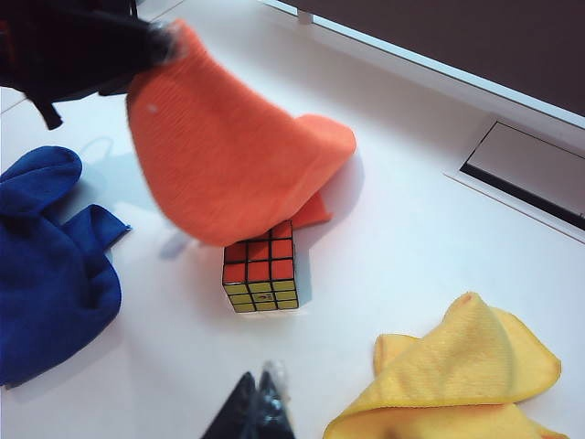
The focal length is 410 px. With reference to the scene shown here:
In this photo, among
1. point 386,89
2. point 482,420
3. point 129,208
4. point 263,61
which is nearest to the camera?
point 482,420

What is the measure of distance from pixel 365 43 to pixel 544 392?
47.7 cm

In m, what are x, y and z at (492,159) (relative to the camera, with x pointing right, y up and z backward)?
(0.212, 0.064, -0.456)

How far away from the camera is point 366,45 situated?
587 mm

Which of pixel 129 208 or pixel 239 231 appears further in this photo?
pixel 129 208

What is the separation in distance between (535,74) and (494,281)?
244 millimetres

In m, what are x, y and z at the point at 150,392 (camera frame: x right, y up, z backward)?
(-0.119, -0.141, -0.337)

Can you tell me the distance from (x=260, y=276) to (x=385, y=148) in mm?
233

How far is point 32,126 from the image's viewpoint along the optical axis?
0.526m

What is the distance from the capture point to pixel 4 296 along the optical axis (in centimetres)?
36.2

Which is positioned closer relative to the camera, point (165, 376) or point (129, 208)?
point (165, 376)

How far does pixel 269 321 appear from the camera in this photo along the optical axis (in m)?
0.366

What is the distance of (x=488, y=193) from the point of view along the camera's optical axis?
0.431 metres

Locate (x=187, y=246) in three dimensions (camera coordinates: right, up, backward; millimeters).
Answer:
(-110, -28, -415)

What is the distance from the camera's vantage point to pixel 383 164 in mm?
462

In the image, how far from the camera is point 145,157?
246mm

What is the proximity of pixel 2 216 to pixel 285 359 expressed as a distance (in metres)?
0.300

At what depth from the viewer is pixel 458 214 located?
1.375 ft

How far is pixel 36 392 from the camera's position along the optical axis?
34.2 cm

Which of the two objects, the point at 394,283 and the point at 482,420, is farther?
the point at 394,283

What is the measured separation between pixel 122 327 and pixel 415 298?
0.261m

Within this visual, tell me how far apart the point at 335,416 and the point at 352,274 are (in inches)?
4.80

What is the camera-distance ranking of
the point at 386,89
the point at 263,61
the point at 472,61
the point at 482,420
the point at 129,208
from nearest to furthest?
the point at 482,420 → the point at 129,208 → the point at 472,61 → the point at 386,89 → the point at 263,61
